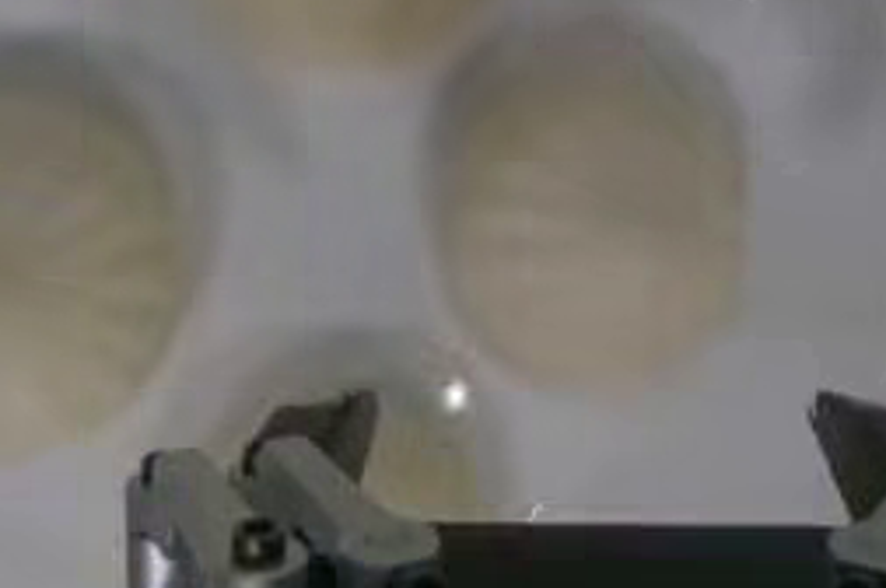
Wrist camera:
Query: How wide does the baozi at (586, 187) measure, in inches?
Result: About 3.4 in across.
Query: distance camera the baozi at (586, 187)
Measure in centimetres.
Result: It's 29.7 cm away.
